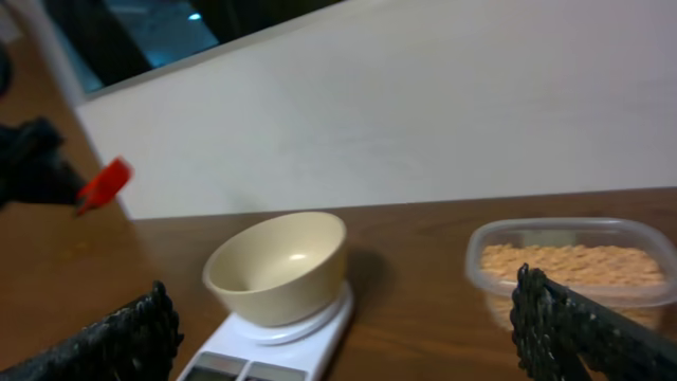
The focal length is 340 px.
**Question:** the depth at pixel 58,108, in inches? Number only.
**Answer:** 36.0

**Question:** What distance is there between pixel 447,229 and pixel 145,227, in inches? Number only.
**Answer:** 32.0

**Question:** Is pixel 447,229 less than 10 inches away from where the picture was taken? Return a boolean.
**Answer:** false

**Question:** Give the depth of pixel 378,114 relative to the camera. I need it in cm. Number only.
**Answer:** 61.3

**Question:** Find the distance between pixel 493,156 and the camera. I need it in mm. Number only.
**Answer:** 566

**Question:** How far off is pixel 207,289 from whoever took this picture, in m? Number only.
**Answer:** 0.554

